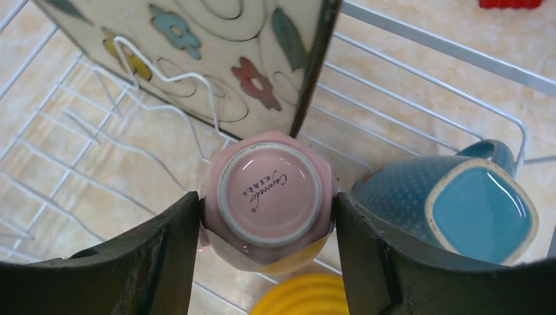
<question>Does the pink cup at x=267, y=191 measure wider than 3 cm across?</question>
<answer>yes</answer>
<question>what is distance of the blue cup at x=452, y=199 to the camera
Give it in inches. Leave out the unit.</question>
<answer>5.3</answer>
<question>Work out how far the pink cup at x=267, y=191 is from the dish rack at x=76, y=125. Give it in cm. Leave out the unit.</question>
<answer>25.2</answer>
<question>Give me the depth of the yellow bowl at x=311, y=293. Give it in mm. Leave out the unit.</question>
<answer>204</answer>
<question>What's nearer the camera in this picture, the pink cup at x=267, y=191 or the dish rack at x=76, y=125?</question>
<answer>pink cup</answer>
